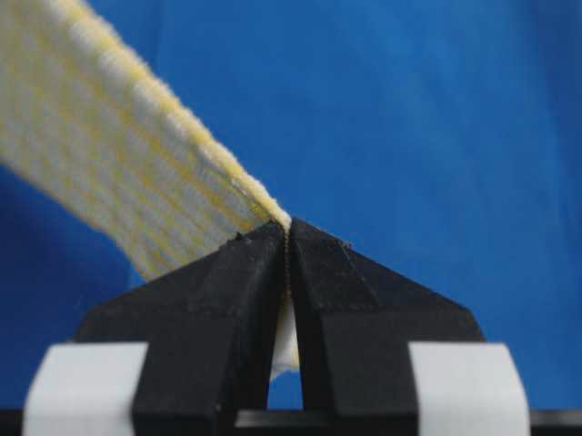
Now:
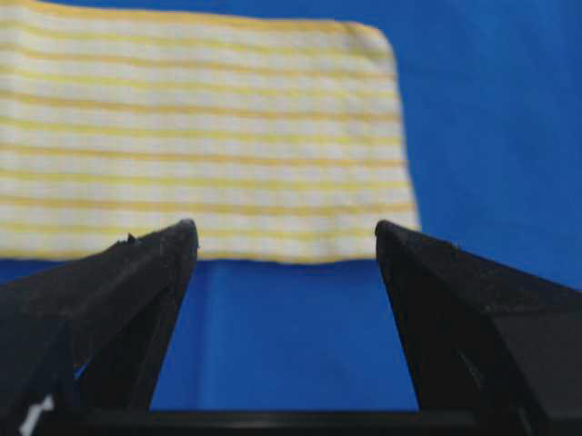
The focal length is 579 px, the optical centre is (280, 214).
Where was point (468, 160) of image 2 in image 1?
[374, 197]
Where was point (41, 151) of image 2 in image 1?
out of view
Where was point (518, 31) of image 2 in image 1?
[418, 81]
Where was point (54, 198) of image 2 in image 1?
out of view
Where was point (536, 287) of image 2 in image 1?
on the gripper
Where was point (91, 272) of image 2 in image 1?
on the gripper
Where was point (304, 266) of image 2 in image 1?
hidden
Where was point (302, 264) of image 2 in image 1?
hidden
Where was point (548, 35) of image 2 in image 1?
[445, 85]
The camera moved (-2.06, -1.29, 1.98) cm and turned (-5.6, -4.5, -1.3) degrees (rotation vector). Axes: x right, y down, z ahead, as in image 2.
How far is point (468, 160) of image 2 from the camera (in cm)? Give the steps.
Same point in image 1: (374, 197)
Lens distortion: small
Corrected for the turn = (374, 197) rotated by (5.6, 4.5, 1.3) degrees = (423, 142)
Parallax in x = 423 - 468 = -45 px
Pixels from centre = 423 - 280 = 143 px
Depth = (focal length × move right - pixels from centre × move ahead) / parallax = (579 × (-2.06) - 143 × 1.98) / (-45) = (-1192.74 - 283.14) / (-45) = -1475.88 / (-45) = 32.8 cm
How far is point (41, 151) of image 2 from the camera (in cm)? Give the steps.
Same point in image 1: out of view, so can't triangulate
Estimated depth ≈ 27.7 cm
